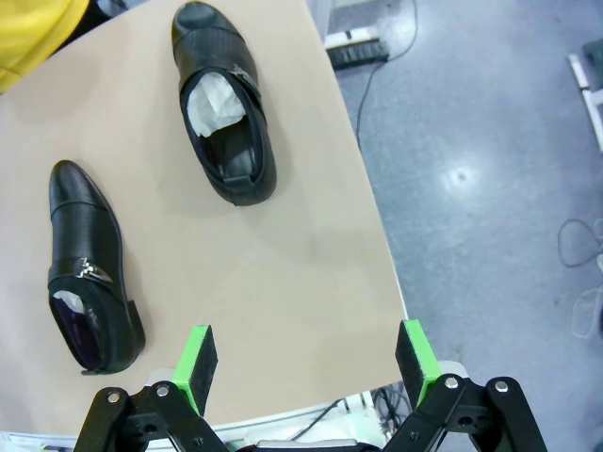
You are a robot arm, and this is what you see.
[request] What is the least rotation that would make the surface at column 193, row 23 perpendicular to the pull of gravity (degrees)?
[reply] 17
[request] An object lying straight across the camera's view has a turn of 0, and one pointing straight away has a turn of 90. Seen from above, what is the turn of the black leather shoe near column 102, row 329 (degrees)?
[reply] 71
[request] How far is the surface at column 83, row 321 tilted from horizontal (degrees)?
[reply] 19
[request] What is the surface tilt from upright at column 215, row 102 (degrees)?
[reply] 45
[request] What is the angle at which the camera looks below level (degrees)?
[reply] 87
